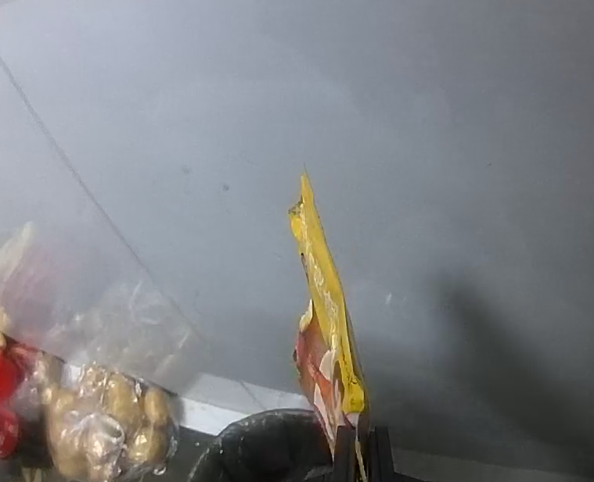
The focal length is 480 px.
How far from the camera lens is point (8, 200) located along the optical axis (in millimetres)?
363

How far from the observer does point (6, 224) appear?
0.41m

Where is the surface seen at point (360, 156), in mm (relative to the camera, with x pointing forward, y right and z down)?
(215, 28, -39)

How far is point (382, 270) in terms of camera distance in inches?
11.49

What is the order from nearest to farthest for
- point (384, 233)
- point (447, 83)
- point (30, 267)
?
point (447, 83) → point (384, 233) → point (30, 267)

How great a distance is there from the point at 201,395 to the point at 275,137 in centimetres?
64.2

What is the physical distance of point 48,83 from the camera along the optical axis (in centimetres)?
22.7

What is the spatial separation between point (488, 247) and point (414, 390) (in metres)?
0.28

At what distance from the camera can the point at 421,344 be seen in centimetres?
36.6

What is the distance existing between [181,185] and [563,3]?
0.22 metres

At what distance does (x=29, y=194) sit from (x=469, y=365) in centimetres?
38.7

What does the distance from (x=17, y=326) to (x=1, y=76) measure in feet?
2.33

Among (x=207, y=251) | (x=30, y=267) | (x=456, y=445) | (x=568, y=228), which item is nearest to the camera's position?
(x=568, y=228)

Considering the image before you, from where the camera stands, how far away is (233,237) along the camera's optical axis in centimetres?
31.0

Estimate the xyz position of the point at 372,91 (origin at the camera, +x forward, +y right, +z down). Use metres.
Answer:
(0.181, 0.028, -0.060)

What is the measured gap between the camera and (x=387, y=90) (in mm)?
179

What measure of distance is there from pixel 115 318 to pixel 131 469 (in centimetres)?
32.9

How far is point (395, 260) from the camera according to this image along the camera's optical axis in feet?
0.91

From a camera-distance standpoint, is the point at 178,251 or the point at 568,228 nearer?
the point at 568,228

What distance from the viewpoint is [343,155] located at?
21.8cm

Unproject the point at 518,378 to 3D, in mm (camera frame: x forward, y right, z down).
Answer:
(368, 189, 115)

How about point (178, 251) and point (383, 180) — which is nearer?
point (383, 180)

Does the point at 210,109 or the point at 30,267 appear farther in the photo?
the point at 30,267
